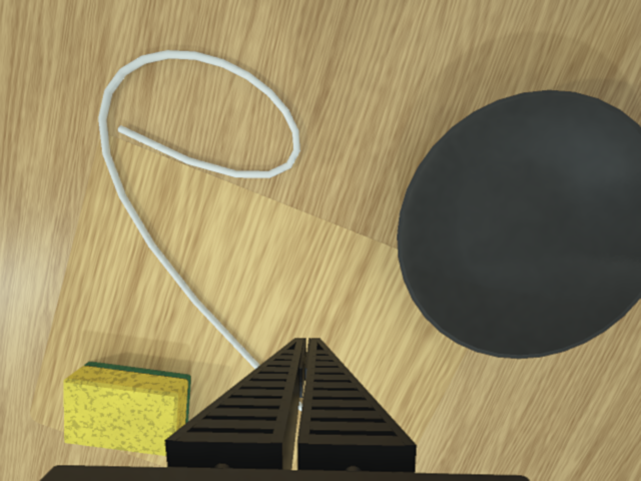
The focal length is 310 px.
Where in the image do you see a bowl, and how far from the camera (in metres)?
[526, 224], 0.232 metres

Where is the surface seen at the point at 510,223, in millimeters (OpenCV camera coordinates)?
(143, -12, 232)

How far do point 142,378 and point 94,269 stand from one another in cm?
9.6

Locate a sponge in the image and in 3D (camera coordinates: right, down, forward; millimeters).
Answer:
[124,407], at (-151, 129, 238)

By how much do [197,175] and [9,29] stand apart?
0.162 meters

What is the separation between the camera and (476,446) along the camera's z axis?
27.0cm

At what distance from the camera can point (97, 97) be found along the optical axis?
0.737 feet

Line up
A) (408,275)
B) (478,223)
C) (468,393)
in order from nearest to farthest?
(408,275) < (478,223) < (468,393)

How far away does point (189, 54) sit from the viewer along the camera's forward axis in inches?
8.42

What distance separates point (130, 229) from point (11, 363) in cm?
16.3

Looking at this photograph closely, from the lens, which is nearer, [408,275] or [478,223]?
[408,275]

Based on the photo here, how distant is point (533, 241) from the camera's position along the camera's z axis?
234 millimetres

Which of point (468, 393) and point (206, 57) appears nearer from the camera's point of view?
point (206, 57)

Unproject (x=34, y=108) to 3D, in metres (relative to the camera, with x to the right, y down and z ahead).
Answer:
(-0.210, -0.097, 0.227)

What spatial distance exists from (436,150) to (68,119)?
263mm

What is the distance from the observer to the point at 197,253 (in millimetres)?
244

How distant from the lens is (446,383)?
0.853 ft

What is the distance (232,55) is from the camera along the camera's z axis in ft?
0.716

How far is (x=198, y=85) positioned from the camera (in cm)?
22.2
